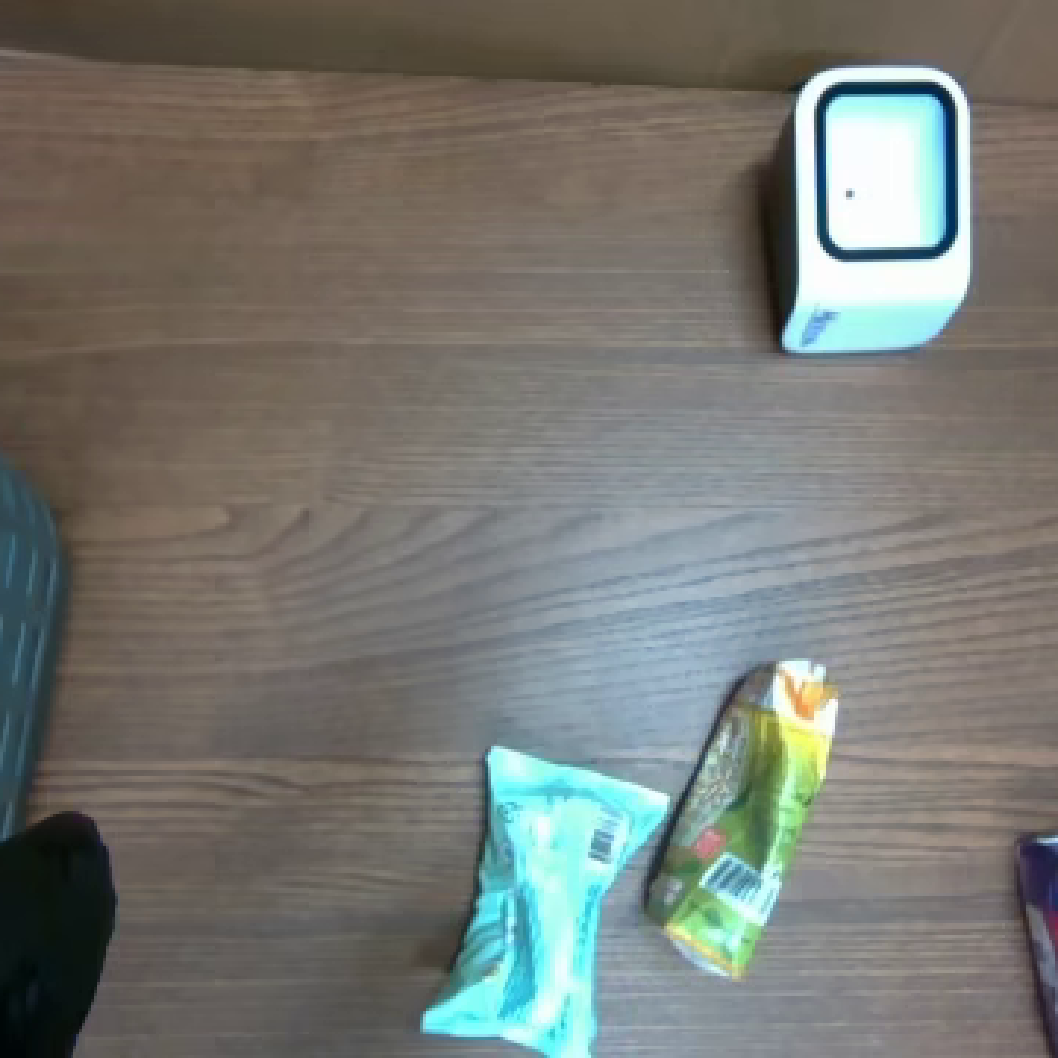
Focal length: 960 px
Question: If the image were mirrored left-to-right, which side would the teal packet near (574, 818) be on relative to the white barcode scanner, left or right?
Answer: right

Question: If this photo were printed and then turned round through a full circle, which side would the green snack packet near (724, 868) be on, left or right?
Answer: right

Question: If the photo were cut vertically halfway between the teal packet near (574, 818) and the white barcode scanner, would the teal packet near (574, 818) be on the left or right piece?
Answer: left

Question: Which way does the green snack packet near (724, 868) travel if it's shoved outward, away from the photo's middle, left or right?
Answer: right

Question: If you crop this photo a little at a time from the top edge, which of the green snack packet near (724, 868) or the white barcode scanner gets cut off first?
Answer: the white barcode scanner

